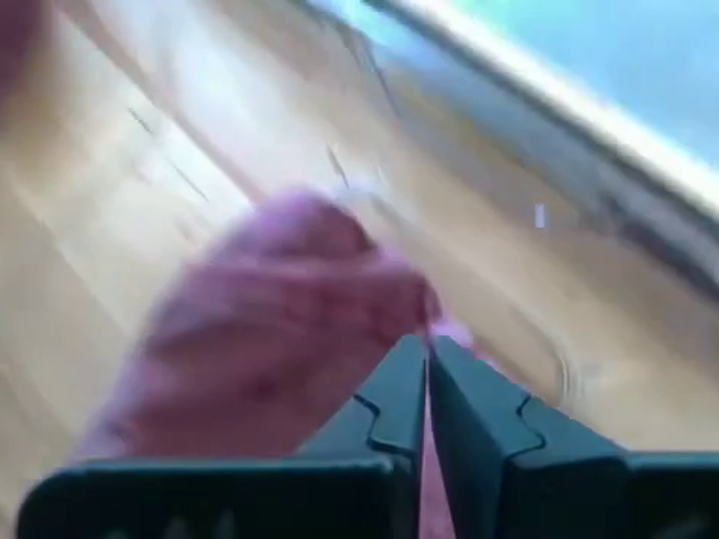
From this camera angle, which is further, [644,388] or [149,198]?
[149,198]

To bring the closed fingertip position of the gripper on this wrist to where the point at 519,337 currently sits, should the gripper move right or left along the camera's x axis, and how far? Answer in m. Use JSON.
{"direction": "right", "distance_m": 0.049}

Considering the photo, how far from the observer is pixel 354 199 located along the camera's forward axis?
0.23 meters

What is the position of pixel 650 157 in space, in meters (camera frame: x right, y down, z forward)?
(0.120, -0.046, 0.193)

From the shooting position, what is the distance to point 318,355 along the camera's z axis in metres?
0.18

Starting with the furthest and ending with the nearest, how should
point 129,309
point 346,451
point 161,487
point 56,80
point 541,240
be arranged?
point 56,80 > point 129,309 > point 541,240 > point 346,451 > point 161,487

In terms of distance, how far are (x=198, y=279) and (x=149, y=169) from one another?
4.81 inches

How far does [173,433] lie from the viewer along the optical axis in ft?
0.52

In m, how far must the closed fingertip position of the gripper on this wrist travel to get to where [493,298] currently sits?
0.10

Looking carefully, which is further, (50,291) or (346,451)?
(50,291)

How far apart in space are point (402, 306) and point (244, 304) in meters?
0.06

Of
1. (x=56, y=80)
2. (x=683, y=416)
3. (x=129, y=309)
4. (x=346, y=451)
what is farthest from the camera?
(x=56, y=80)

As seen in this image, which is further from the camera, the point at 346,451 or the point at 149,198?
the point at 149,198

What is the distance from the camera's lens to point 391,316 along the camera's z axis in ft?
0.61

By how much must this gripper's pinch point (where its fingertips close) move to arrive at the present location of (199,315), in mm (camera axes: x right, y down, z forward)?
(-70, -3, 57)

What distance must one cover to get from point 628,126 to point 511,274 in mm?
82

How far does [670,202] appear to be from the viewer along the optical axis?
0.19m

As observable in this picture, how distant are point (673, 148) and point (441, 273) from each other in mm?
111

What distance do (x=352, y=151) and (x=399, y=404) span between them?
18.5 centimetres

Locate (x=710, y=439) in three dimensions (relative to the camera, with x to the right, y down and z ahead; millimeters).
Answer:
(129, 62, 169)

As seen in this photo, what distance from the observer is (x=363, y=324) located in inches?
7.22

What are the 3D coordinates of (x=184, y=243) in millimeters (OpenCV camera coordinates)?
(-86, -13, 245)

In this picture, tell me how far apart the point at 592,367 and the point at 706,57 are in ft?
0.49

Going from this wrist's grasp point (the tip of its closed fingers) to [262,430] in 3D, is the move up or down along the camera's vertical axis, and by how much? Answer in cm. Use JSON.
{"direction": "down", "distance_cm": 3.7}

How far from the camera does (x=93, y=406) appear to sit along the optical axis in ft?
0.76

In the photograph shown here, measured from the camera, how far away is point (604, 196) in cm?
20.0

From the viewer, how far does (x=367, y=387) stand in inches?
3.04
